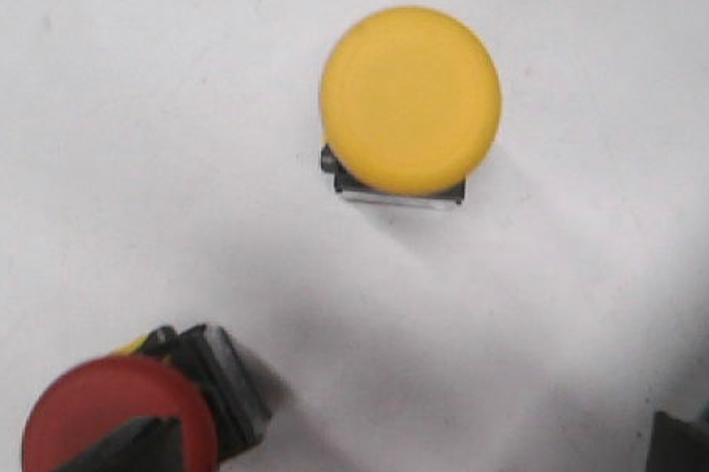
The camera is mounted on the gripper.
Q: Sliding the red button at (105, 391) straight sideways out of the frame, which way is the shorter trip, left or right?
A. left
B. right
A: A
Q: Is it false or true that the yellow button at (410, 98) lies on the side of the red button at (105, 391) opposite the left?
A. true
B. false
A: A
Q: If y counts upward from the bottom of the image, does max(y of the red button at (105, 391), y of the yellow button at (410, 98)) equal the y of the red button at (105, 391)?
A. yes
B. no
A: B
